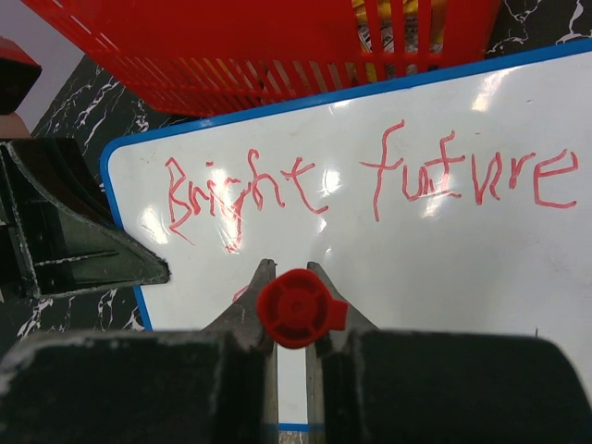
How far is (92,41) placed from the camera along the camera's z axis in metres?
0.359

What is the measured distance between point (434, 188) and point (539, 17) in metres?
0.301

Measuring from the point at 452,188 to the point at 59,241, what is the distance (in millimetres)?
243

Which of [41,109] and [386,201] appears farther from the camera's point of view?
[41,109]

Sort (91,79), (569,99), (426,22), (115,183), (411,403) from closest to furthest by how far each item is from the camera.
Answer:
(411,403) → (569,99) → (426,22) → (115,183) → (91,79)

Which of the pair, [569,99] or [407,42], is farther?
[407,42]

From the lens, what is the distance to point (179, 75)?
14.30 inches

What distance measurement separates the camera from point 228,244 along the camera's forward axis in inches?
9.09

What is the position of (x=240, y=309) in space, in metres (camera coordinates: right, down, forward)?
(-0.016, 0.022, 0.097)

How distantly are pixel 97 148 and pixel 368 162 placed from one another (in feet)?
1.486

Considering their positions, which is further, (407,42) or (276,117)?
(407,42)

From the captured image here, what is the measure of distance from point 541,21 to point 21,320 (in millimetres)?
639

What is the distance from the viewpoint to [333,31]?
236 mm

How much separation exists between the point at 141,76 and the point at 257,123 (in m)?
0.261

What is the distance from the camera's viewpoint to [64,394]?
0.113 ft

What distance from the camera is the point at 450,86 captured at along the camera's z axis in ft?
0.580

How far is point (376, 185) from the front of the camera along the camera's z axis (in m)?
0.198

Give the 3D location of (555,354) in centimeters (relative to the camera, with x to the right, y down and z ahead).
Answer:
(2.7, 1.3, 3.7)

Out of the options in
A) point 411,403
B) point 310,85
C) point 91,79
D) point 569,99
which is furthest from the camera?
point 91,79

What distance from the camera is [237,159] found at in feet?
0.709

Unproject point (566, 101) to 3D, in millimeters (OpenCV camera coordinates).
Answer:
(123, -57, 165)

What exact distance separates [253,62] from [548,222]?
24.2cm

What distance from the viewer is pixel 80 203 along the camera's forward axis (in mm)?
234
